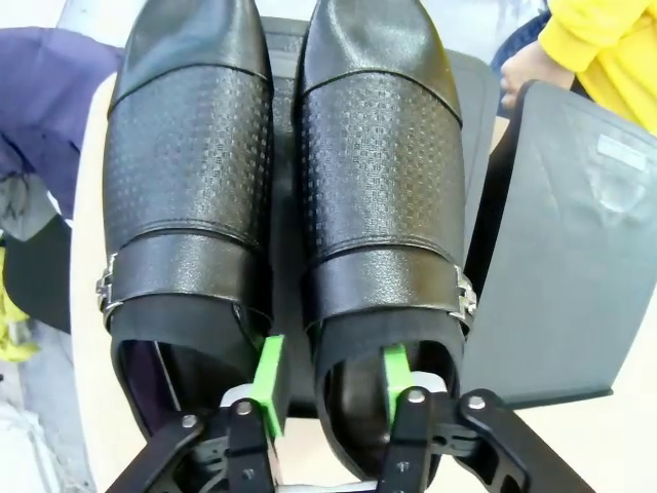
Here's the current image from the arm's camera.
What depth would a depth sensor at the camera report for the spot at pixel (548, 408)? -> 0.352 metres
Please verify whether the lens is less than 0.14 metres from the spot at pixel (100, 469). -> no
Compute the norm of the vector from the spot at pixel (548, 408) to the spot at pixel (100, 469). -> 0.499 metres
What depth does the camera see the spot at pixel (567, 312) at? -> 0.253 metres
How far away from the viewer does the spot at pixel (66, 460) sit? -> 1.130 metres
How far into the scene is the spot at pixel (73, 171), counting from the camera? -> 0.632 metres
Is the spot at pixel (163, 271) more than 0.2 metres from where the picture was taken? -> no
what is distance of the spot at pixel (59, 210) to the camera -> 0.723 metres
